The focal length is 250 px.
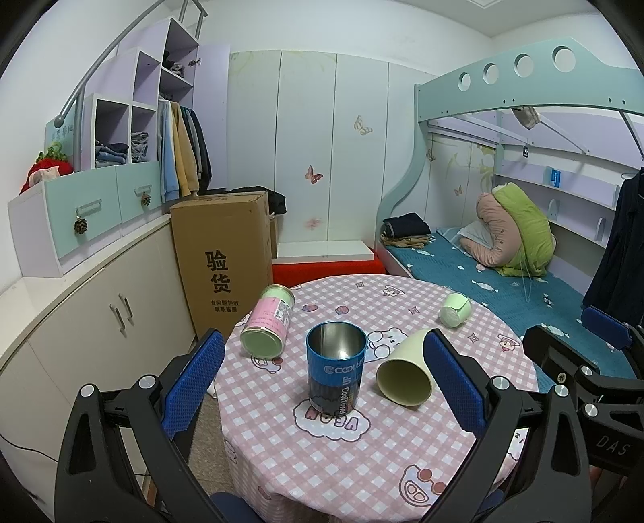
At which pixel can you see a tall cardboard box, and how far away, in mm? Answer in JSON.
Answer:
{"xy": [223, 257], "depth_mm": 1103}

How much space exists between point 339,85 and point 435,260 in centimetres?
139.0

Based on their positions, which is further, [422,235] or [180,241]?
[422,235]

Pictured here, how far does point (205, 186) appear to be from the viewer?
1474 millimetres

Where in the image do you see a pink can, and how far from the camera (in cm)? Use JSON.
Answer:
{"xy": [267, 322], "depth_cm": 36.2}

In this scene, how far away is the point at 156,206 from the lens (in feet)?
3.358

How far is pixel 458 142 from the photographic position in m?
1.673

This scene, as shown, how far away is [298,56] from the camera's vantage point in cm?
132.6

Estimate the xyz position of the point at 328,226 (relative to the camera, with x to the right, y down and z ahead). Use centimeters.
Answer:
(4.8, -26.5, 187.3)

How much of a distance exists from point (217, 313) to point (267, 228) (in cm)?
52.6

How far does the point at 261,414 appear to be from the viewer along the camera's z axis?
27.2 cm

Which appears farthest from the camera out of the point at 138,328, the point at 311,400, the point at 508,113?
the point at 508,113

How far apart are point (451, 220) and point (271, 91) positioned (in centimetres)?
178.4

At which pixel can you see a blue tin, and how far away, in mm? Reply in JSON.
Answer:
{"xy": [336, 374], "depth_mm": 237}

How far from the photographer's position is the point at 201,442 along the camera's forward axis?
0.754m

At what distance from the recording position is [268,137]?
1557 millimetres

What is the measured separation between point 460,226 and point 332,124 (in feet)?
4.598

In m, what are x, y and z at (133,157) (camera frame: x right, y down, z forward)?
(-0.862, -0.476, 0.822)

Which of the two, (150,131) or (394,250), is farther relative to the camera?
(394,250)

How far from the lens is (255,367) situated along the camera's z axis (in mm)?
355
